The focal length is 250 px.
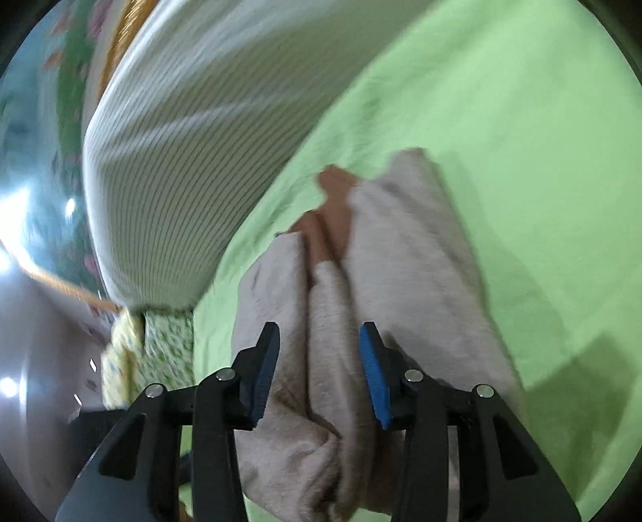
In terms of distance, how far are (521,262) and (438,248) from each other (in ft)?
0.172

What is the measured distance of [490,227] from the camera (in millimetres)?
123

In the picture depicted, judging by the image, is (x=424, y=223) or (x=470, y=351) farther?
(x=424, y=223)

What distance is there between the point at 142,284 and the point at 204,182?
39.2 centimetres

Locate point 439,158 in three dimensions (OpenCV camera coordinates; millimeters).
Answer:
(97, -84, 166)

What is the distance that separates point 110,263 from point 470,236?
709 millimetres

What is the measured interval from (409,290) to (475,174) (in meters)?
0.097

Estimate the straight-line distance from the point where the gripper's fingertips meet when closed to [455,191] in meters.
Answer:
0.133

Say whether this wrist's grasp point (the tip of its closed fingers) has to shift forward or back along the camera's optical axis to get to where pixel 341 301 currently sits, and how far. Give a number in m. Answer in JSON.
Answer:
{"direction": "forward", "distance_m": 0.032}

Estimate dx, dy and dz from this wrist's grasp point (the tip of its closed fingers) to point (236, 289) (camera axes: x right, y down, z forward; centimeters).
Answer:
(-15.1, 1.1, 30.4)

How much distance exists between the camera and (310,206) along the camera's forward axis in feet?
0.944

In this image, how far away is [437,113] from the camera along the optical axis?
0.557 feet

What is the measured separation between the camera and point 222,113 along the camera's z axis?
0.266 metres

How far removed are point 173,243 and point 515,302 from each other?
533 millimetres

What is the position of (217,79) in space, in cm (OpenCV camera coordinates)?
(-12.7, -23.4, 22.7)

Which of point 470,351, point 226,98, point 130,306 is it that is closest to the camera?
point 470,351

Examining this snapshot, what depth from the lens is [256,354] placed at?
92mm

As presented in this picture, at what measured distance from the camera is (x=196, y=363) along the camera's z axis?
608 mm

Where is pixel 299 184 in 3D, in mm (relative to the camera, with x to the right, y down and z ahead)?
(-24, -104, 308)

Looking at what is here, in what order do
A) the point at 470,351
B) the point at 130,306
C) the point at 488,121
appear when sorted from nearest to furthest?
the point at 470,351, the point at 488,121, the point at 130,306

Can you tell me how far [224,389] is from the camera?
69mm

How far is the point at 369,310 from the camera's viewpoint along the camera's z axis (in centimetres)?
14.7

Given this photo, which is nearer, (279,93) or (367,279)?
(367,279)

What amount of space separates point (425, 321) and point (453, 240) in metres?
0.051

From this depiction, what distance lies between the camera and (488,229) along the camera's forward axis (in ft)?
0.408

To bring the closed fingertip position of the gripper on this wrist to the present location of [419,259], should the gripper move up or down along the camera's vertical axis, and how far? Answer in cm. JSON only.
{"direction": "up", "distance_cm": 3.9}

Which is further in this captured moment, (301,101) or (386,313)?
(301,101)
